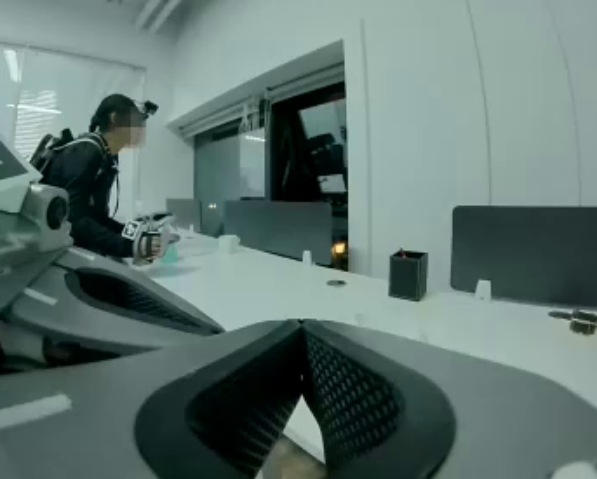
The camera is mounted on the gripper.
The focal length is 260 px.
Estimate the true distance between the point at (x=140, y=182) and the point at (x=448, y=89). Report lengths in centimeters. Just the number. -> 266.6
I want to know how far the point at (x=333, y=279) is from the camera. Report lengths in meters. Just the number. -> 0.886
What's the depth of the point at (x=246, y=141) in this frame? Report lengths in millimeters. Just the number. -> 1995
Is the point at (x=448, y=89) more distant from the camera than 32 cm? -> yes
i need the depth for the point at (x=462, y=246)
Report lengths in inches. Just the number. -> 25.1
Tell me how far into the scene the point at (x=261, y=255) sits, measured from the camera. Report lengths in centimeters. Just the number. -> 123.0
